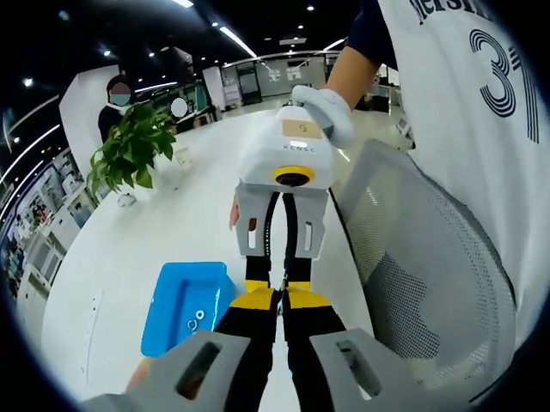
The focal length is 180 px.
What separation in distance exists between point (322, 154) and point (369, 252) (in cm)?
25.7

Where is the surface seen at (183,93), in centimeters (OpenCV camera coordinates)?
(-307.8, -372.2, 444.5)

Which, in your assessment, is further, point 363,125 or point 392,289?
point 363,125

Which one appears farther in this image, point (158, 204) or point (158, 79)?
point (158, 79)

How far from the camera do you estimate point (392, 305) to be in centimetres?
21.1

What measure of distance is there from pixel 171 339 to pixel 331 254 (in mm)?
303

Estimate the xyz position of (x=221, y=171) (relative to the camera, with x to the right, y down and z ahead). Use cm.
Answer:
(-19.9, -12.7, 60.5)

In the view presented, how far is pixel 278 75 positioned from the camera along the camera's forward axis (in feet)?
15.312

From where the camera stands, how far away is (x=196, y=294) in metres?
0.259

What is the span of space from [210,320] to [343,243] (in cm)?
25.5

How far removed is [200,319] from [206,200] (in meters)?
0.329

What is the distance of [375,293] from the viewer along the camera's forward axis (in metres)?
0.248

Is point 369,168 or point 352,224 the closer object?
point 369,168

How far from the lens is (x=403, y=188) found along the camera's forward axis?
232mm

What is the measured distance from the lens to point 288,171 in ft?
0.364

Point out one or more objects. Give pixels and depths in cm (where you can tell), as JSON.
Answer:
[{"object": "grey mesh chair", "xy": [429, 257]}, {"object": "container", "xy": [186, 296], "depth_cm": 25.6}]

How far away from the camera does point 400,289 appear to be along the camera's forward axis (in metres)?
0.212

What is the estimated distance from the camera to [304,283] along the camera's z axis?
5.98 inches
